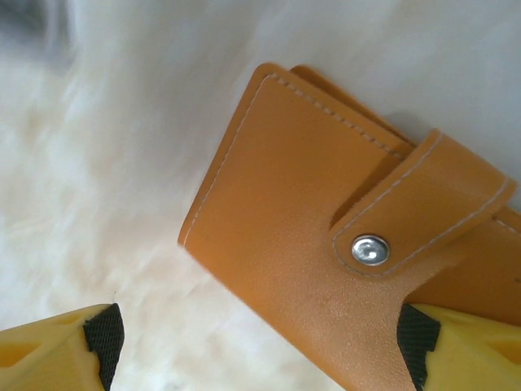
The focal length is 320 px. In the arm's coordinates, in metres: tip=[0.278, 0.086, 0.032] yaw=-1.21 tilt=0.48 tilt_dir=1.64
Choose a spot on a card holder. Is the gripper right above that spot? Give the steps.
Card holder: pixel (308, 236)
Where the gripper would land: (287, 287)
Offset right in the picture ≈ 0.006 m
Offset up in the picture ≈ 0.020 m
Picture right, in the arm's axes = (cos(yaw), sin(yaw)) = (cos(-1.21), sin(-1.21)) = (0.353, -0.936)
Picture up, in the arm's axes = (-sin(yaw), cos(yaw)) = (0.936, 0.353)
Move = offset right · picture right + offset up · picture up = 0.006 · (0.353, -0.936) + 0.020 · (0.936, 0.353) = (0.021, 0.001) m
Goal = tip + move = (0.278, 0.086) + (0.021, 0.001) = (0.299, 0.087) m
Distance to move = √(0.021² + 0.001²) = 0.021 m
Lined up (within 0.02 m)? 0.021 ≥ 0.02, so no
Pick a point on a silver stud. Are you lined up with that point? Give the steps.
Silver stud: pixel (371, 249)
Where the gripper would land: (287, 287)
Offset right in the picture ≈ 0.026 m
Offset up in the picture ≈ 0.022 m
Picture right, in the arm's axes = (cos(yaw), sin(yaw)) = (cos(-1.21), sin(-1.21)) = (0.353, -0.936)
Picture up, in the arm's axes = (-sin(yaw), cos(yaw)) = (0.936, 0.353)
Move = offset right · picture right + offset up · picture up = 0.026 · (0.353, -0.936) + 0.022 · (0.936, 0.353) = (0.030, -0.017) m
Goal = tip + move = (0.278, 0.086) + (0.030, -0.017) = (0.308, 0.069) m
Distance to move = √(0.030² + (-0.017)²) = 0.034 m
Lined up (within 0.02 m)? 0.034 ≥ 0.02, so no
